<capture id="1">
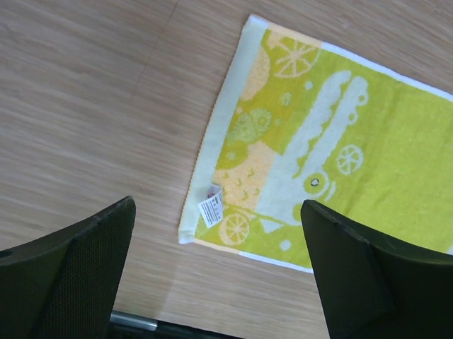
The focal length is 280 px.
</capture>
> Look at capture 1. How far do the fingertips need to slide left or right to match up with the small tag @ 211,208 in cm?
left: 1.2 centimetres
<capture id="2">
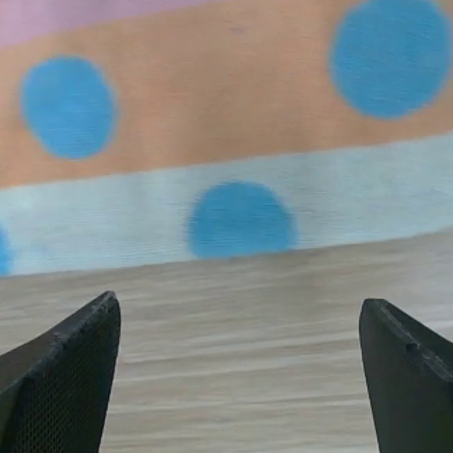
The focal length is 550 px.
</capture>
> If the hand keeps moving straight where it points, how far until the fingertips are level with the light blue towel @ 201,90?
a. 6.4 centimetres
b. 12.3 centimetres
b
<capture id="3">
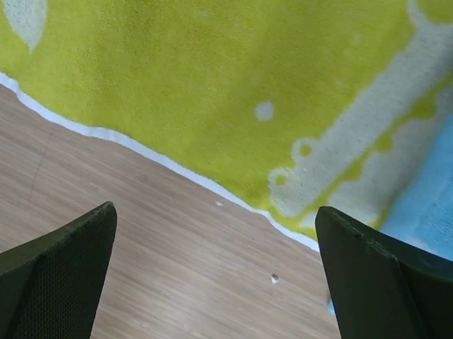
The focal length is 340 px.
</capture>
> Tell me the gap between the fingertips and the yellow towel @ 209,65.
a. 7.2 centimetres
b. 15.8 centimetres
a
